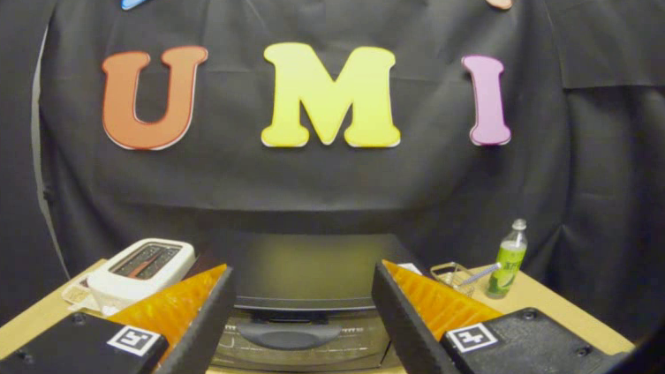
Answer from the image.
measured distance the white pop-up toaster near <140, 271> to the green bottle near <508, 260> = 65 centimetres
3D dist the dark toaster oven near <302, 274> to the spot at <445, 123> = 58 centimetres
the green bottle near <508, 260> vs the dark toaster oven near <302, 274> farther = The green bottle
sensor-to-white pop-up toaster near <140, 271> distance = 34 centimetres
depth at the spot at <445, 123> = 71 centimetres
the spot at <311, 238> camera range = 49 centimetres
